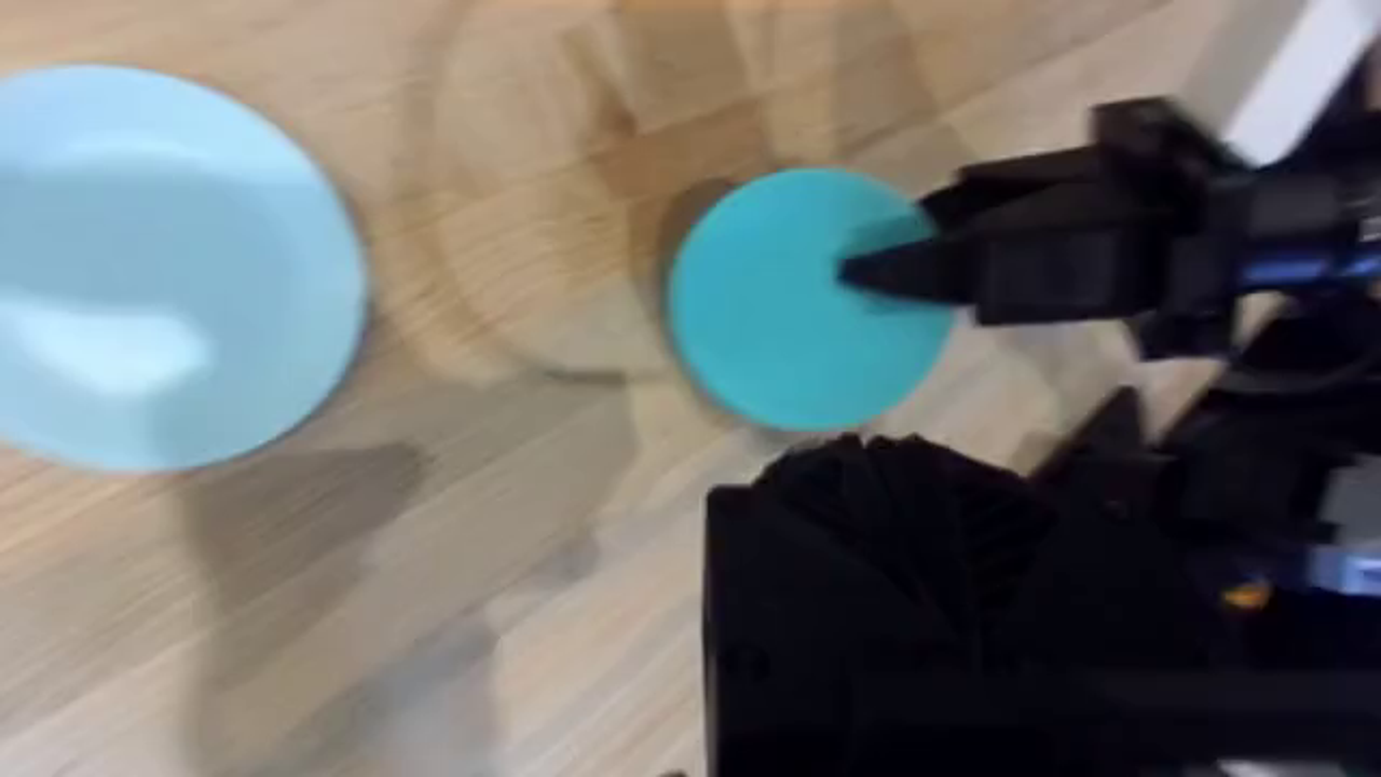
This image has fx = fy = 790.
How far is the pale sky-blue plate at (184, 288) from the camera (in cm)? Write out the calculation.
Physical span ≈ 11.2 cm
Edge pixels: (183, 80), (183, 467)
Span in pixels = 467 - 80 = 387 px
Depth = focal length · physical span / span in pixels = 790 · 11.2 / 387 = 22.9 cm
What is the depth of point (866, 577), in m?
0.145
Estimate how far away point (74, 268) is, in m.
0.218
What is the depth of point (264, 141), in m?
0.238
